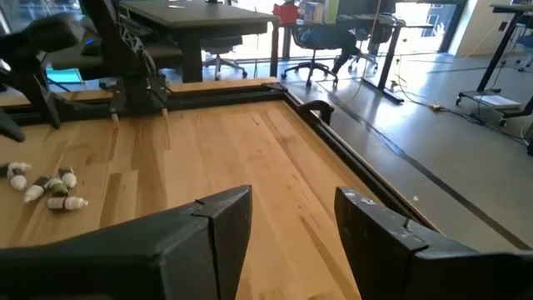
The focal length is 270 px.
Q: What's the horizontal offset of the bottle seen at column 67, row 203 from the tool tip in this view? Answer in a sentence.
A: The left/right displacement of the bottle seen at column 67, row 203 relative to the tool tip is 11.6 inches to the left.
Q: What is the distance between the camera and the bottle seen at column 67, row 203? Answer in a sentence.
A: The distance between the lens and the bottle seen at column 67, row 203 is 14.7 inches.
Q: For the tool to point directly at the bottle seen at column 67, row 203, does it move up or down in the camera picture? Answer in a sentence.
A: To point right at the bottle seen at column 67, row 203, the image-frame shift for the gripper is down.
